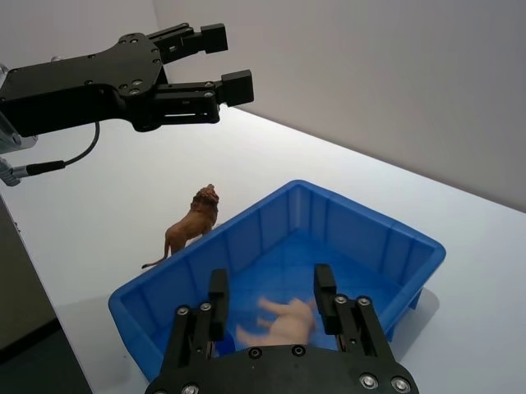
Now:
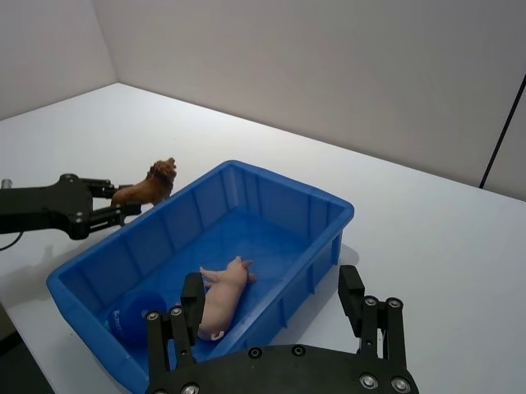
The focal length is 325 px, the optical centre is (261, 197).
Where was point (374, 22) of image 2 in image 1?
[468, 38]
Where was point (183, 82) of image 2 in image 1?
hidden
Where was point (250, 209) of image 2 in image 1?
[313, 233]
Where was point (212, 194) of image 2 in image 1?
[276, 215]
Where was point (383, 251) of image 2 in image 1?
[467, 298]
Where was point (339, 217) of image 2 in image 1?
[430, 260]
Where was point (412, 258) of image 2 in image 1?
[503, 310]
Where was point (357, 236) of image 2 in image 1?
[434, 277]
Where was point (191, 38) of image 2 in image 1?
[253, 44]
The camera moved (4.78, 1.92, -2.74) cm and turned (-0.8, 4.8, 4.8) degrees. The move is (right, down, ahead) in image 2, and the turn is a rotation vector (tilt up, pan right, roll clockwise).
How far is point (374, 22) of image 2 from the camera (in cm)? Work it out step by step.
Match in image 1: (468, 38)
Lens distortion: small
Corrected for the turn = (468, 38) rotated by (0.8, -4.8, -4.8) degrees = (420, 25)
Shift in x = 420 - 374 = 46 px
Pixels from centre = 420 - 261 = 159 px
Depth = (focal length * move right - pixels from centre * move ahead) / shift = (325 * 4.78 - 159 * (-2.74)) / 46 = (1553.5 - (-435.66)) / 46 = 1989.16 / 46 = 43.2 cm
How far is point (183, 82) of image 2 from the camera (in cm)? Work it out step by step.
Match in image 1: hidden, so can't triangulate
Estimated depth ≈ 74.8 cm
